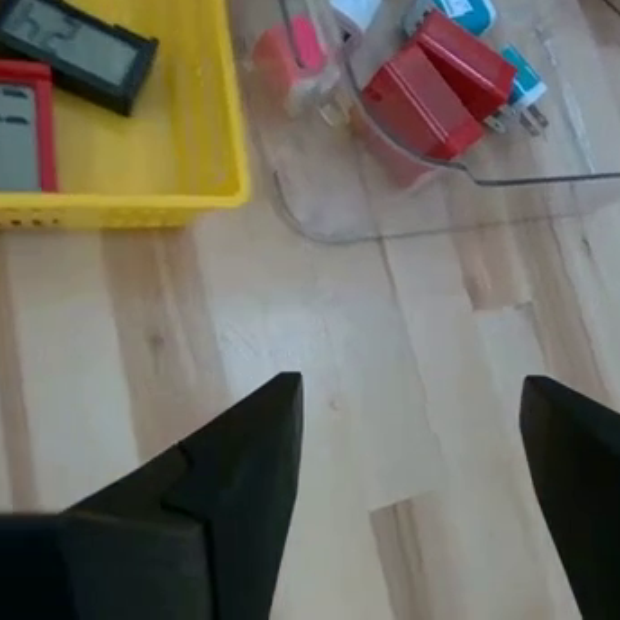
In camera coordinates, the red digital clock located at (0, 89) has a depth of 22.7 centimeters.
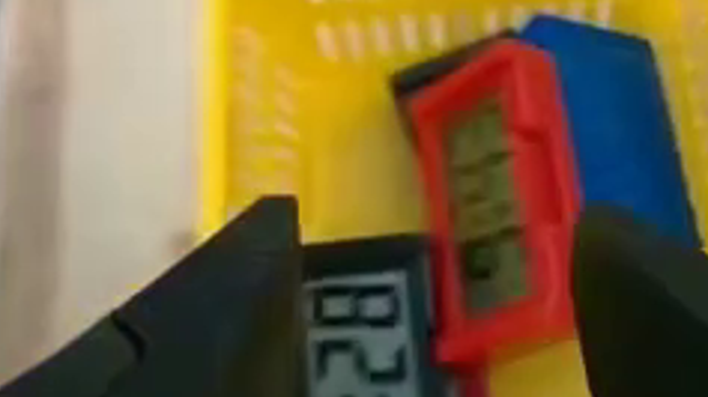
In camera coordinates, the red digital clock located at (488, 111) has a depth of 21.4 centimeters.
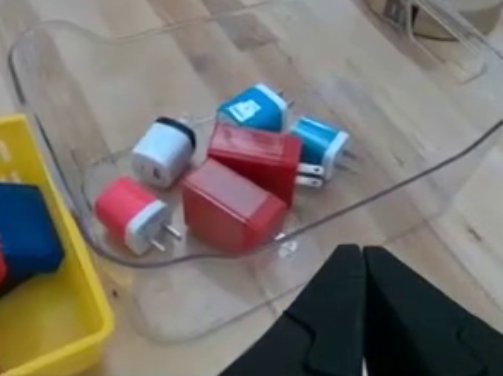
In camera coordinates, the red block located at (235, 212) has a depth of 30.6 centimeters.
